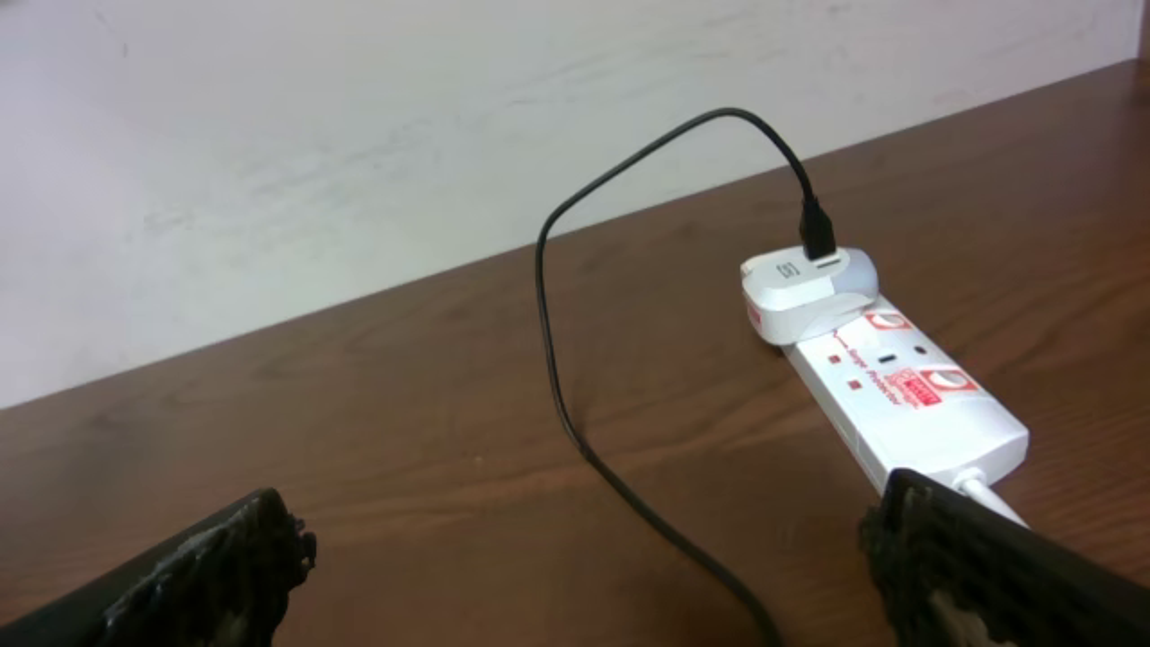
Question: Would the narrow white power-strip socket make it through a 0.1 meters-wide passage?
Answer: yes

Question: gripper aperture needed for the white adapter at pixel column 809, row 295? Reply in plain English.
Answer: To fit around the white adapter at pixel column 809, row 295, the fingers should spread 0.071 meters.

Question: What depth does the camera see the white adapter at pixel column 809, row 295 at? Reply in plain English.
Answer: From the look of it, the white adapter at pixel column 809, row 295 is 0.317 meters from the camera.

Question: Give an estimate of the distance between the narrow white power-strip socket at pixel column 917, row 416 and the white adapter at pixel column 809, row 295. Reply in plain English.
Answer: The straight-line distance between the narrow white power-strip socket at pixel column 917, row 416 and the white adapter at pixel column 809, row 295 is 0.084 meters.

